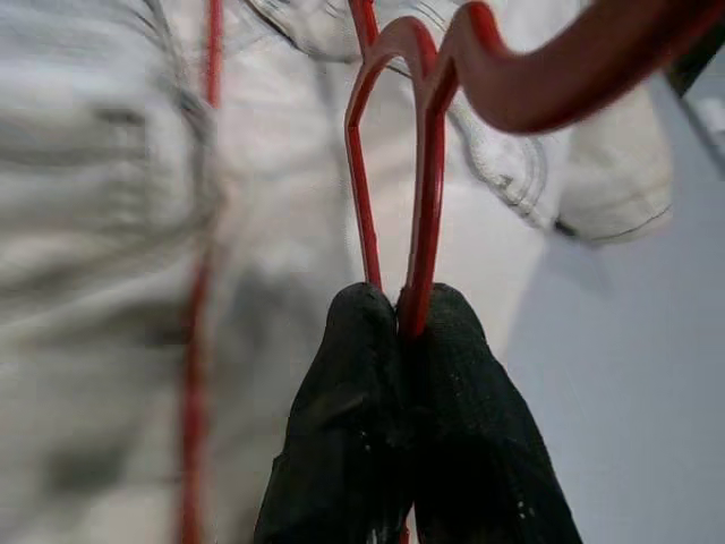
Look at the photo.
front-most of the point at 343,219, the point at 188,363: point at 188,363
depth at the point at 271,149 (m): 0.181
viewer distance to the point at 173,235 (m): 0.152
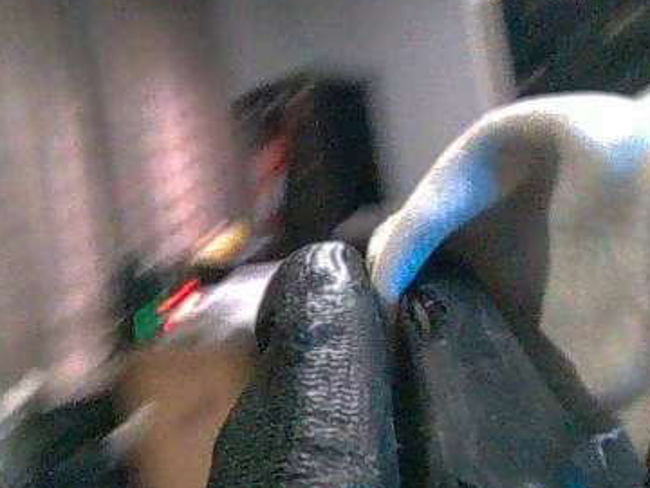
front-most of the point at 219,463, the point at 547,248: point at 219,463
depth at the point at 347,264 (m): 0.081
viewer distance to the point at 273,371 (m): 0.069
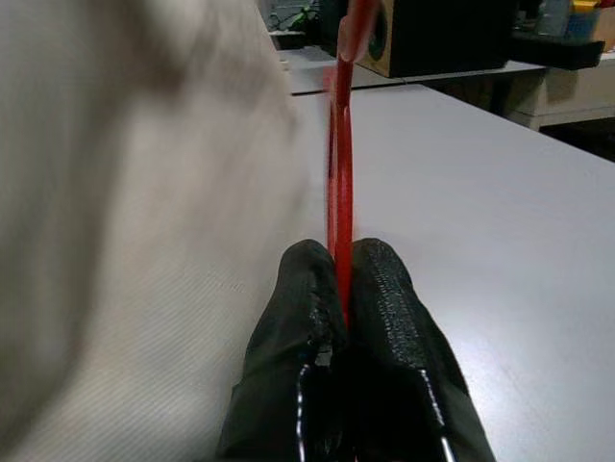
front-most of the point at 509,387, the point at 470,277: point at 509,387
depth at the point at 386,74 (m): 0.843
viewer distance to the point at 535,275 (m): 0.287
